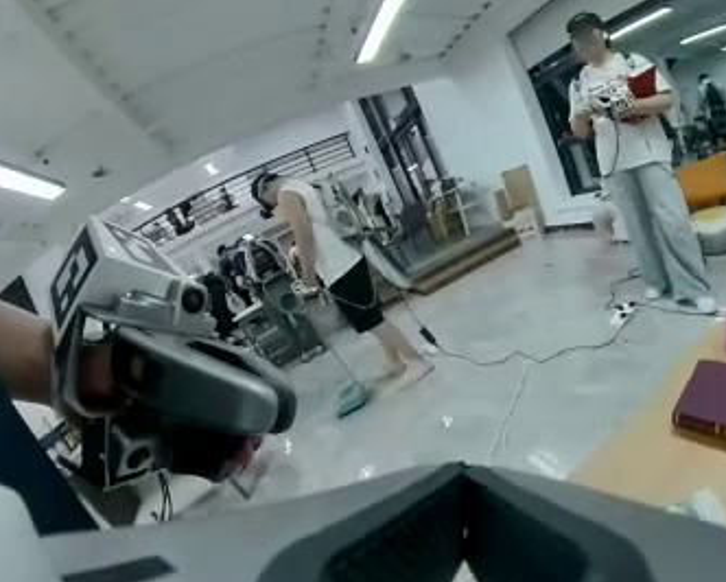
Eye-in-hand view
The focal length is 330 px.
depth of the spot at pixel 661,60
190 centimeters
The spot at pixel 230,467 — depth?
20 centimeters
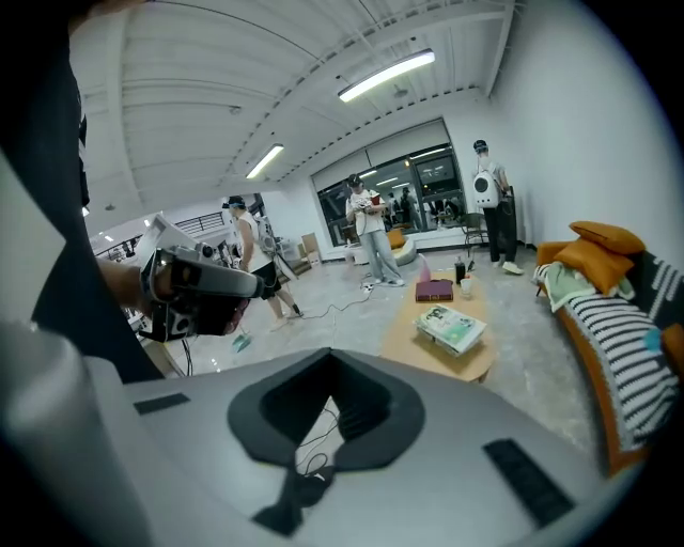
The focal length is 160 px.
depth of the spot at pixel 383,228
217 centimeters
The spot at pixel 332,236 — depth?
471 centimeters
